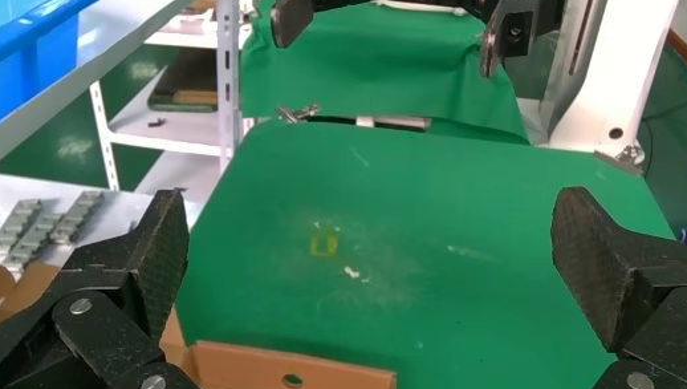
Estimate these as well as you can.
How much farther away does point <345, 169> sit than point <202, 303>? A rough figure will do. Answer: Close to 21 cm.
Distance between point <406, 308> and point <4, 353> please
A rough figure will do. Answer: The distance is about 53 cm.
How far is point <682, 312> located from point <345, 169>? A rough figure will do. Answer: About 70 cm.
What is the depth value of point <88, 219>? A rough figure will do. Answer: Depth: 85 cm.
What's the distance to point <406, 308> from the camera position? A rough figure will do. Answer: It's 61 cm away.
